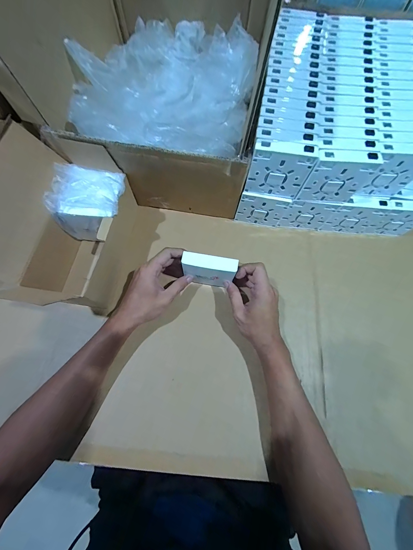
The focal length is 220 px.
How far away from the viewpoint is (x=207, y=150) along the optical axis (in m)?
0.312

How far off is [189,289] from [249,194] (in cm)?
19.8

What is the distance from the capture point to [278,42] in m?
0.363

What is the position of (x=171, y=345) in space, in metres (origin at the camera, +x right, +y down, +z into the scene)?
(-0.061, 0.121, 0.383)

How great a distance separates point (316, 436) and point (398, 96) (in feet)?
1.683

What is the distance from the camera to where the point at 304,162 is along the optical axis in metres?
0.309

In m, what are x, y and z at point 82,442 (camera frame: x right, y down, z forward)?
(-0.183, 0.248, 0.329)

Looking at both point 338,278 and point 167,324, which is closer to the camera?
point 167,324

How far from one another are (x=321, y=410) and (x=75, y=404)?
37.5 centimetres

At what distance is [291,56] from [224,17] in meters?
0.155

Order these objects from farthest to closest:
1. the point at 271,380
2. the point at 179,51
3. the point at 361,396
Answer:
the point at 179,51 > the point at 361,396 > the point at 271,380

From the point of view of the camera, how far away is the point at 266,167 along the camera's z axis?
1.072 feet

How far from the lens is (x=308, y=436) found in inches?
11.55

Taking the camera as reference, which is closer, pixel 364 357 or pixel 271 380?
pixel 271 380

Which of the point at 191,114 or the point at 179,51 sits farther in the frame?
the point at 179,51

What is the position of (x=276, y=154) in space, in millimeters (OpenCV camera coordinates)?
(96, -165, 305)

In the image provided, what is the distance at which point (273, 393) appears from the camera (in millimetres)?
321

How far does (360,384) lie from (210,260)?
1.082 feet

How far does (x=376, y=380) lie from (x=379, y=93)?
461mm

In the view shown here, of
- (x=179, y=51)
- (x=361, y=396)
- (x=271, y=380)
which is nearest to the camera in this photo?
(x=271, y=380)

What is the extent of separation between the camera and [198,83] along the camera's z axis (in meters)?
0.364

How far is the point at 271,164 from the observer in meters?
0.320

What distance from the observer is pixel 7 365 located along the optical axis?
0.360 metres
